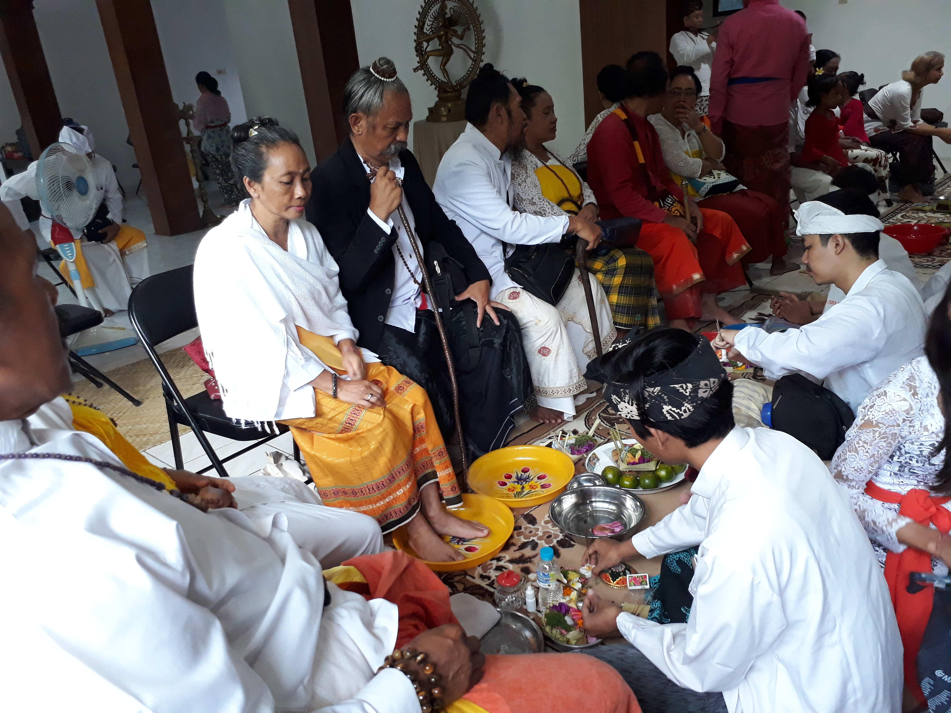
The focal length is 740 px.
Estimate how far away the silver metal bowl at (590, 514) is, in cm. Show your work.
Edge pixels: (554, 523), (642, 501)
Real size ~ 25.9 cm
Size in the image = sqrt((642 - 554)**2 + (523 - 501)**2) = 91 px
Distance = focal length * real size / size in the image = 740 * 25.9 / 91 = 210.6 cm
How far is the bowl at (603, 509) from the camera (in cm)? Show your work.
Edge pixels: (553, 522), (641, 500)
Real size ~ 26.0 cm
Size in the image = sqrt((641 - 553)**2 + (522 - 500)**2) = 91 px
Distance = focal length * real size / size in the image = 740 * 26.0 / 91 = 211.4 cm
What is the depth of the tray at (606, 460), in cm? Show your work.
Edge pixels: (596, 448), (676, 484)
Real size ~ 28.6 cm
Size in the image = sqrt((676 - 596)**2 + (484 - 448)**2) = 88 px
Distance = focal length * real size / size in the image = 740 * 28.6 / 88 = 240.5 cm
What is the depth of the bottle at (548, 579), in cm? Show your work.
Edge pixels: (542, 547), (545, 611)
Real size ~ 16.0 cm
Size in the image = sqrt((545 - 542)**2 + (611 - 547)**2) = 64 px
Distance = focal length * real size / size in the image = 740 * 16.0 / 64 = 185.0 cm
